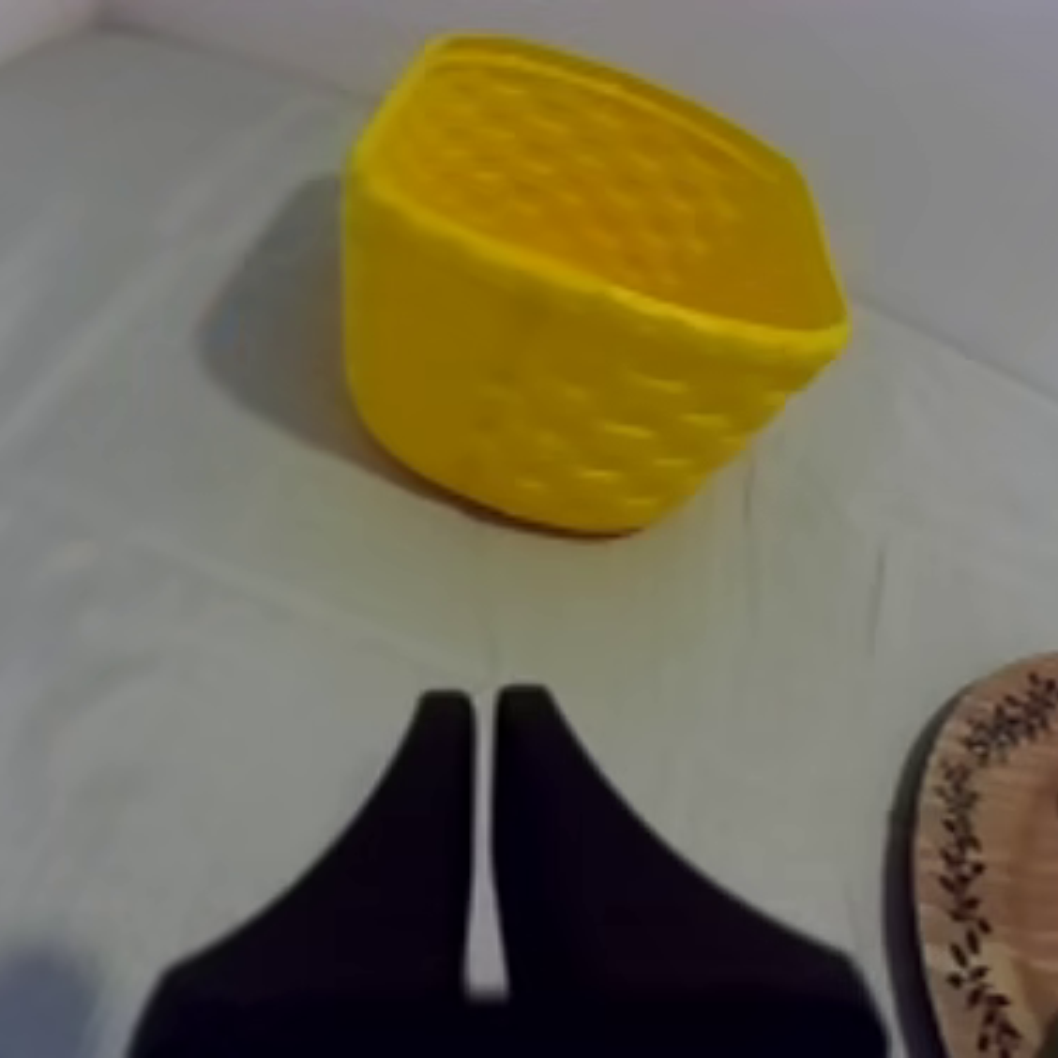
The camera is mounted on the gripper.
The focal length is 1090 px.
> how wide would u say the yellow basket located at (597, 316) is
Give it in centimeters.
16.9 cm.
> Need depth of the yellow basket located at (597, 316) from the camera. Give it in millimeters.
341 mm.
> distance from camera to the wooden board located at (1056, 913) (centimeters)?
35.0 cm.
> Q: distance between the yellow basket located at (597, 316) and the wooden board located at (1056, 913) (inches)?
11.0 in.
